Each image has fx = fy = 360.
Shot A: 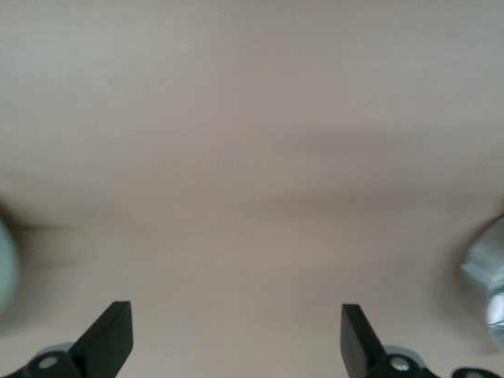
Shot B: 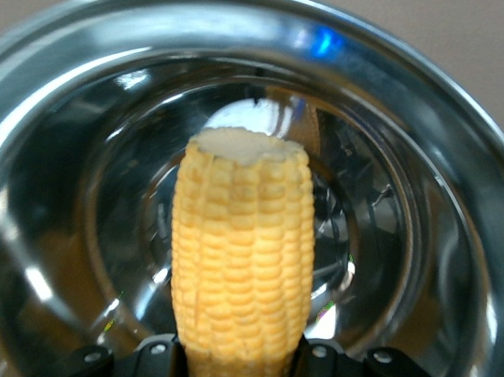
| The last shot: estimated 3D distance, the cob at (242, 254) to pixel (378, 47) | 80 mm |
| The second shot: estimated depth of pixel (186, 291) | 114 mm |
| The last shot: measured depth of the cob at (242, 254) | 107 mm |
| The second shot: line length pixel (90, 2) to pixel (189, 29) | 34 mm |
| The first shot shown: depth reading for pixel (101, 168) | 526 mm |
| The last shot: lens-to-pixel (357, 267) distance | 182 mm |
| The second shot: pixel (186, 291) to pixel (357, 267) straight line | 102 mm |
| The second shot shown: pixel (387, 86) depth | 121 mm |
